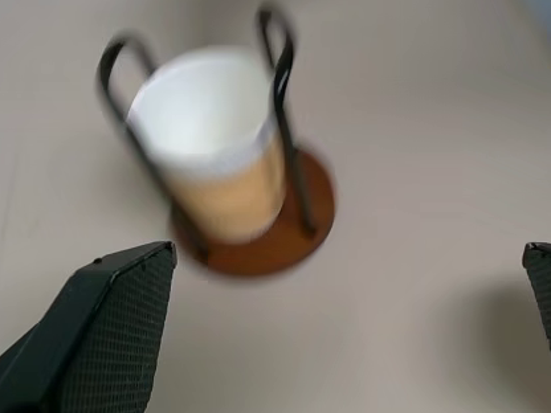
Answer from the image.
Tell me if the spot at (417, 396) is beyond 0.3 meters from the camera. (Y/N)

N.

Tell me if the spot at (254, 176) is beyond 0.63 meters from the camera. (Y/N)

N.

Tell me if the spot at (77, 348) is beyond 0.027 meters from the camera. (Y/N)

Y.

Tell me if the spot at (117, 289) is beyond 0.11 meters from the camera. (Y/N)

N.

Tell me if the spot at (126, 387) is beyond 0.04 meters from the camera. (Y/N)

Y.

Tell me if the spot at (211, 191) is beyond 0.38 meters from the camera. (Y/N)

N.

